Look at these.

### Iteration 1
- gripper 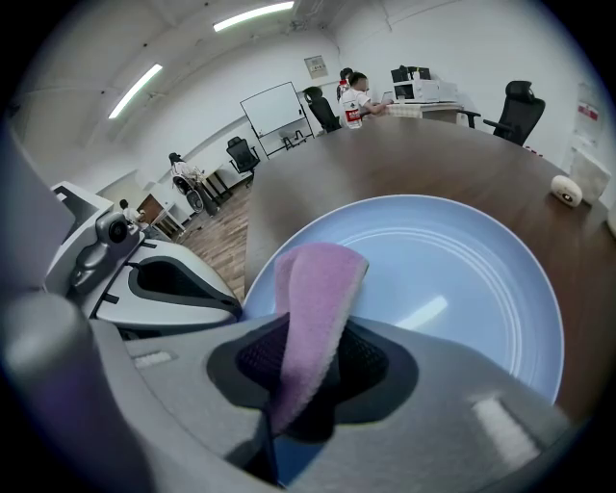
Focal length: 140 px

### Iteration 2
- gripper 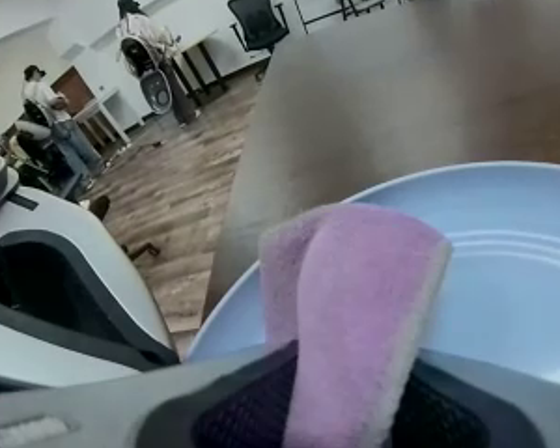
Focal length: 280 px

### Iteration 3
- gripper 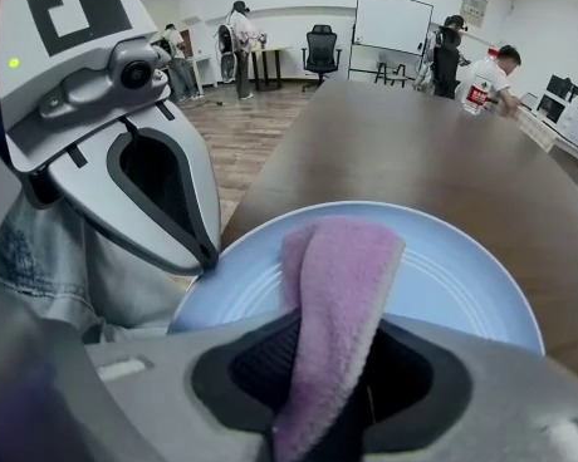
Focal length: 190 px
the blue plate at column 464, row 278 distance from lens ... 11 centimeters
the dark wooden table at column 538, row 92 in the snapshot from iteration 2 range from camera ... 17 centimeters
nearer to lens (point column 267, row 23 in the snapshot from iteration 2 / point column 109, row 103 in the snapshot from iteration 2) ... Point column 267, row 23 in the snapshot from iteration 2
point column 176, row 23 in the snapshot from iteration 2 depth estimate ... 334 centimeters
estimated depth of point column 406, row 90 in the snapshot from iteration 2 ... 25 centimeters
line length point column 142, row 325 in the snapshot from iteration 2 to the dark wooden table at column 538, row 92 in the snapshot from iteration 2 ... 32 centimeters
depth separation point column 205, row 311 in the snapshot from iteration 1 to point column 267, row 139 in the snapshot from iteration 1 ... 294 centimeters
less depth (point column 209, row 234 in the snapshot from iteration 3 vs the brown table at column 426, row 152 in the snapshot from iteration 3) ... Point column 209, row 234 in the snapshot from iteration 3
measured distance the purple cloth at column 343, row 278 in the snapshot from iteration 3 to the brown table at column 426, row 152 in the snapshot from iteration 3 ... 30 centimeters
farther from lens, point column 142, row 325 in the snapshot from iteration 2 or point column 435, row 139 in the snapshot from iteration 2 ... Point column 435, row 139 in the snapshot from iteration 2
